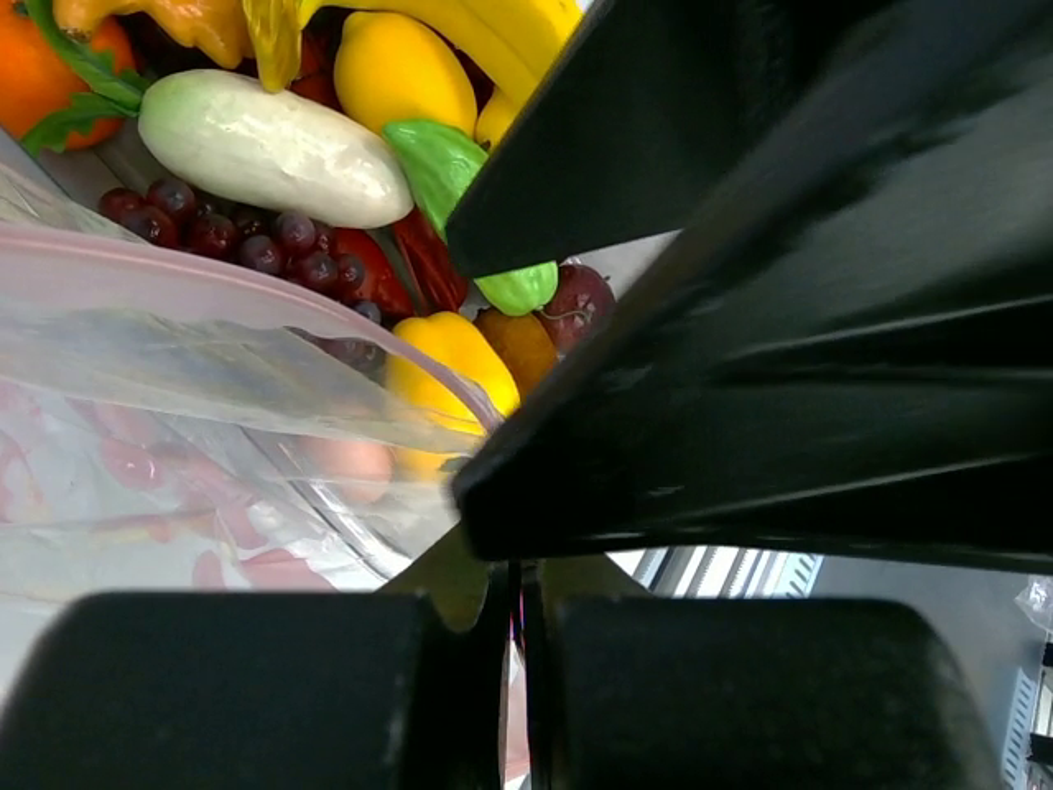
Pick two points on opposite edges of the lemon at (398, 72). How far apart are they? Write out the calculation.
Physical size ≈ 6.9 cm
Opposite edges: (334, 72), (466, 74)
Size in pixels = √((466 - 334)² + (74 - 72)²) = 132 px
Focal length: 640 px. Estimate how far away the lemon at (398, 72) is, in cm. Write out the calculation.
Depth = focal length × physical size / size in pixels = 640 × 6.9 / 132 = 33.5 cm
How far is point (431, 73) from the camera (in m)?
0.33
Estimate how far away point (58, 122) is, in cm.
27.7
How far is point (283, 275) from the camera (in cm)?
31.1
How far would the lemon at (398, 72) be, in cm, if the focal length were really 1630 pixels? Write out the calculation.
Depth = focal length × physical size / size in pixels = 1630 × 6.9 / 132 = 85.2 cm
